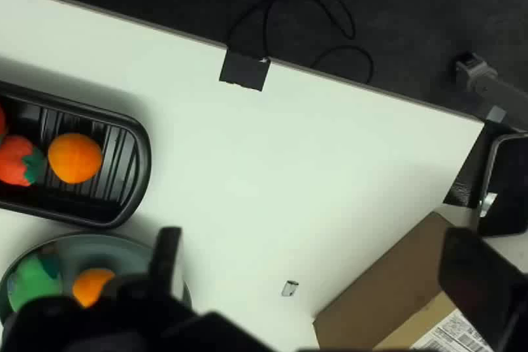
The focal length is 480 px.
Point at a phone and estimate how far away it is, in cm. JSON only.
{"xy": [521, 150], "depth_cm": 58.8}
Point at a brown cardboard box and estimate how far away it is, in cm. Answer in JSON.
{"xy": [394, 304], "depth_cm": 60.7}
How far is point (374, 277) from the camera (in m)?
0.663
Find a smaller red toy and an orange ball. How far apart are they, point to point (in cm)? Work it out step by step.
Smaller red toy: at (16, 162), depth ~ 51.7 cm
Orange ball: at (74, 153), depth ~ 52.5 cm
Offset in the image plane ~ 6.1 cm
Depth offset = 52.5 - 51.7 = 0.8 cm
Distance = sqrt(offset in the image plane**2 + depth offset**2) = sqrt(6.1**2 + 0.8**2) = 6.2 cm
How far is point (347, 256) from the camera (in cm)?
67.4
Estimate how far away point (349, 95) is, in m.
0.556
